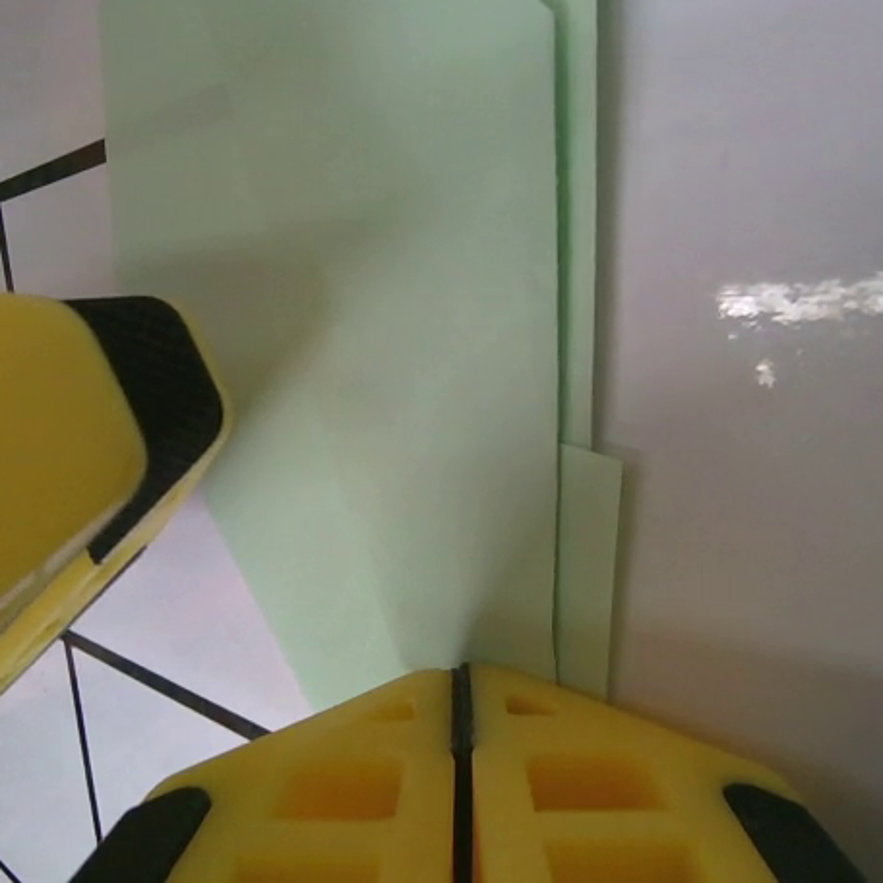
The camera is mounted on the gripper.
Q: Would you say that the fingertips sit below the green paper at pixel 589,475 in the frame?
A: Yep
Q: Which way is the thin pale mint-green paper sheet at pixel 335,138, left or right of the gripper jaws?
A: left
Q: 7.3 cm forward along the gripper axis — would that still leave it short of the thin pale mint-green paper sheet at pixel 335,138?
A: Nope
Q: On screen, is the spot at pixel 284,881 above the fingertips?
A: Nope
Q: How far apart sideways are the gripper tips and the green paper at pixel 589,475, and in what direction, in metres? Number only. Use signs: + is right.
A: 0.012
